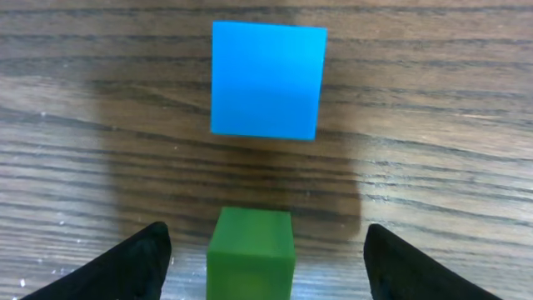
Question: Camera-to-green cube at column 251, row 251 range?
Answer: 81mm

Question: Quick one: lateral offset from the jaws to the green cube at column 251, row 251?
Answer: Left by 4mm

